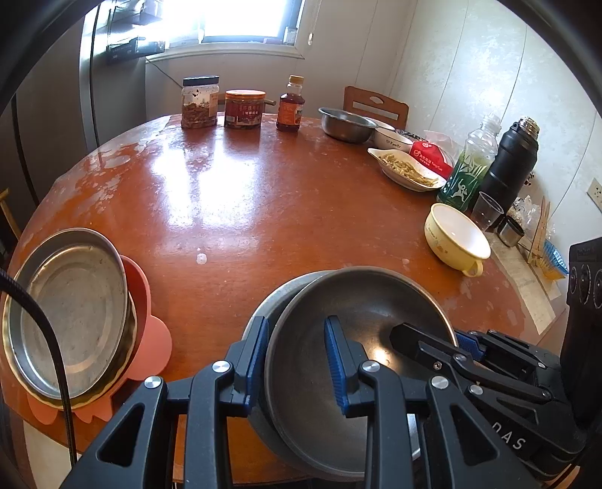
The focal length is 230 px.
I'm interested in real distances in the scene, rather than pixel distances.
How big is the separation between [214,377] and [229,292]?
0.130 metres

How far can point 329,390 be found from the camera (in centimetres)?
12.9

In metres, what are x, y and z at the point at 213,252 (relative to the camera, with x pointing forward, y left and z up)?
(0.225, 0.087, 0.011)

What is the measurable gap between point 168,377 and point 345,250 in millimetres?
219

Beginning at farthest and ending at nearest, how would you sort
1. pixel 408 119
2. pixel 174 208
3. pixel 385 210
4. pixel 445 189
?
pixel 408 119, pixel 445 189, pixel 385 210, pixel 174 208

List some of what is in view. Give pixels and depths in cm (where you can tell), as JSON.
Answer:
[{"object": "pink mat", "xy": [154, 339], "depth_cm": 12.8}, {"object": "steel bowl", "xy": [344, 122], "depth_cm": 49.3}, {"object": "round brown table", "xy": [245, 196], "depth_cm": 29.8}, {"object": "yellow handled bowl", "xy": [455, 241]}]

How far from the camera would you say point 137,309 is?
14.1 centimetres

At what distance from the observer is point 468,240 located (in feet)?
0.967

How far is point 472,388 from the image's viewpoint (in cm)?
6.8

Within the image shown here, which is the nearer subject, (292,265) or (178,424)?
(178,424)

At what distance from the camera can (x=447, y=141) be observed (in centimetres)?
40.9

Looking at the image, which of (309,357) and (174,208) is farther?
(174,208)

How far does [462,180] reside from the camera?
34.2 cm

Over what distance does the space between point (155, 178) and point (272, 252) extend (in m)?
0.246

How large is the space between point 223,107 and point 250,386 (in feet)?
4.622

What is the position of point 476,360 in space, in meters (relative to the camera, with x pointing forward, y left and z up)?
(0.110, -0.118, -0.064)

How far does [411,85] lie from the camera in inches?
37.95

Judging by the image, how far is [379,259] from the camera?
262 millimetres
